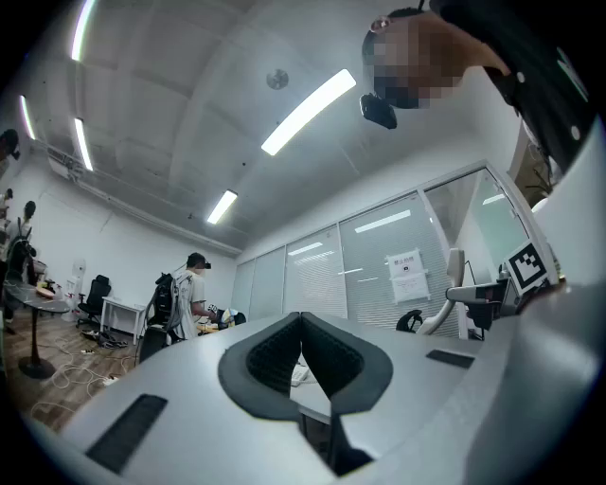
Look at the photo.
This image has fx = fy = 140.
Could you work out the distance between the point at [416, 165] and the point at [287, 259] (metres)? 2.321 metres
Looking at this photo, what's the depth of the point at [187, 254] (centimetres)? 312.7 centimetres
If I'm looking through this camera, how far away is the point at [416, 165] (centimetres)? 133.2 centimetres
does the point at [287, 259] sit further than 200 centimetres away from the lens yep
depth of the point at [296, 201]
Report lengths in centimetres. 282.9 centimetres
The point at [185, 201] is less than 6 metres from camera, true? yep
